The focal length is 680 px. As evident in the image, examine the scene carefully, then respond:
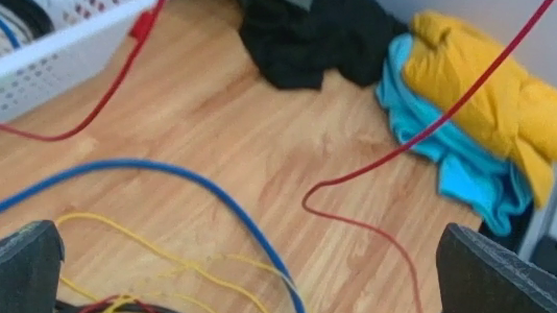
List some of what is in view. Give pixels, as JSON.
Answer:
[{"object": "red cable", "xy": [139, 25]}]

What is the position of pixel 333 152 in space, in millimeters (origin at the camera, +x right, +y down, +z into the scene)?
(48, -3, 607)

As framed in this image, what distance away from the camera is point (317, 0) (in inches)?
27.91

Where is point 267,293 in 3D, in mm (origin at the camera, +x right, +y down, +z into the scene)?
(-8, 97, 478)

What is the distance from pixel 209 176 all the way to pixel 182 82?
11.2cm

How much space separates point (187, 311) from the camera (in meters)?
0.445

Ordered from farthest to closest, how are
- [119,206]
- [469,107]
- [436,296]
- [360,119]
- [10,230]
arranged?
1. [360,119]
2. [469,107]
3. [436,296]
4. [119,206]
5. [10,230]

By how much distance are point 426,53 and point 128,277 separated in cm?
37.6

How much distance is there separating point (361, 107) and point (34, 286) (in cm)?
56.1

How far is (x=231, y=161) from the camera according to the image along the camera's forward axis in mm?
558

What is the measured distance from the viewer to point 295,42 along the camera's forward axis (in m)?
0.684

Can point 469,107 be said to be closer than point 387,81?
Yes

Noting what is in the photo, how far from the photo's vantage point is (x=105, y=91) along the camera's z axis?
56.9 centimetres

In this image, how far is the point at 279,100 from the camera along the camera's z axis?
636mm

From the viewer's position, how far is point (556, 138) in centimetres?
65.3

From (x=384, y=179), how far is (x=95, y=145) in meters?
0.252

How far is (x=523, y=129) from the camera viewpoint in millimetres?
640

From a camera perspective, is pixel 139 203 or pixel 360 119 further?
pixel 360 119
